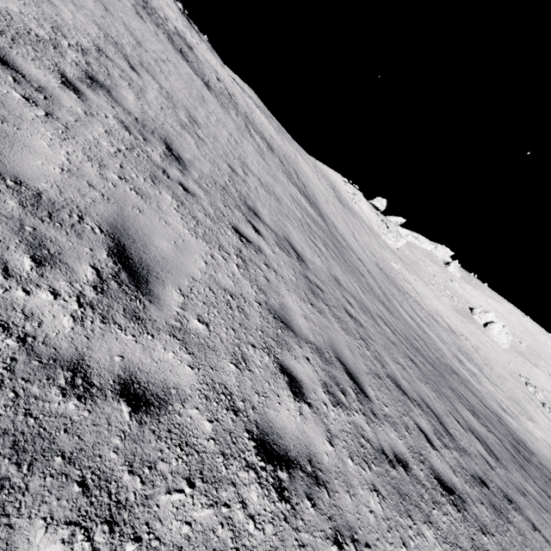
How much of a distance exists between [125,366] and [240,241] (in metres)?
3.66

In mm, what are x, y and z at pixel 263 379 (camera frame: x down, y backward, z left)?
(1186, -3148, 133)

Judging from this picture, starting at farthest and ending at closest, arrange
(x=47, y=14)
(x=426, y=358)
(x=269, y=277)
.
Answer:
1. (x=426, y=358)
2. (x=47, y=14)
3. (x=269, y=277)

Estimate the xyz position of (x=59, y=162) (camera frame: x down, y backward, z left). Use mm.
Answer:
(-1259, -3064, 2399)

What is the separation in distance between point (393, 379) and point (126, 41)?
12.7m

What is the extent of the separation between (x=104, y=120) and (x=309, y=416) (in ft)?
18.1

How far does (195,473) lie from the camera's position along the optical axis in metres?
1.92

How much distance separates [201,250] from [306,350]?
2262 millimetres

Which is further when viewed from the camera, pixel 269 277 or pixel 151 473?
pixel 269 277

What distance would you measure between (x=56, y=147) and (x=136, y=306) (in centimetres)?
227

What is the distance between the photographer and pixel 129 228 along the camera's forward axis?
3186mm

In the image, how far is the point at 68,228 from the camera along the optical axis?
2.54 meters

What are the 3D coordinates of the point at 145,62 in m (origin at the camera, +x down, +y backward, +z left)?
(-6.99, -9.04, 4.25)

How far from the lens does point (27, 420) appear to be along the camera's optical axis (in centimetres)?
148

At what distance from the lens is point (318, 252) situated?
1054 centimetres

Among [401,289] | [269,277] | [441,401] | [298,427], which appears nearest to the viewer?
[298,427]

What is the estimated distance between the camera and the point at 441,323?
33750mm

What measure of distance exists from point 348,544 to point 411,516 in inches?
60.4

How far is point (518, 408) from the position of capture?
1164 inches

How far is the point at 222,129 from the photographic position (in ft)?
37.8

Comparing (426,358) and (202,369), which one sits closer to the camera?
(202,369)

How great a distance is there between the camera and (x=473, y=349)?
34.6 meters

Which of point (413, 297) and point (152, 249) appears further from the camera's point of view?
point (413, 297)
